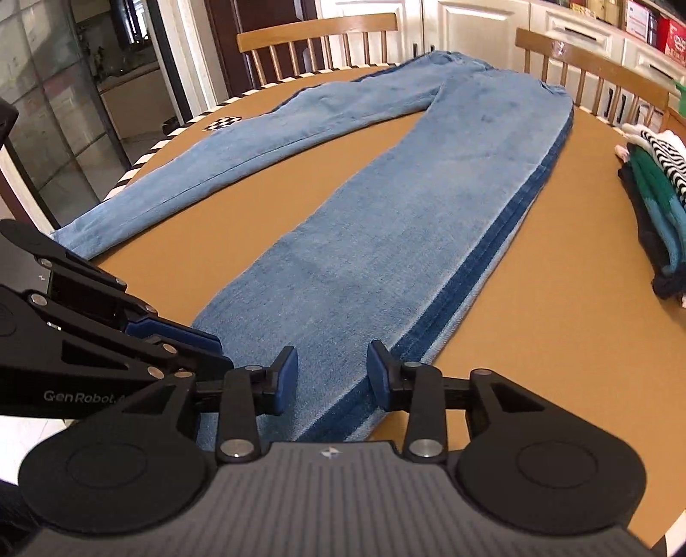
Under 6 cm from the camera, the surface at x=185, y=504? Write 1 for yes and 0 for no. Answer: 1
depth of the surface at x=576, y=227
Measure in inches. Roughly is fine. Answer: 9 in
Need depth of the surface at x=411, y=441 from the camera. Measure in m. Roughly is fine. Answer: 0.06 m
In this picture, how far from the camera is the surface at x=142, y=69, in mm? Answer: 2168 mm
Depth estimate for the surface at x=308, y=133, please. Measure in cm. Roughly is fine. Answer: 35 cm
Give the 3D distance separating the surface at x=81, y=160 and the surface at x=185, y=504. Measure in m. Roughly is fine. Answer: 2.02 m
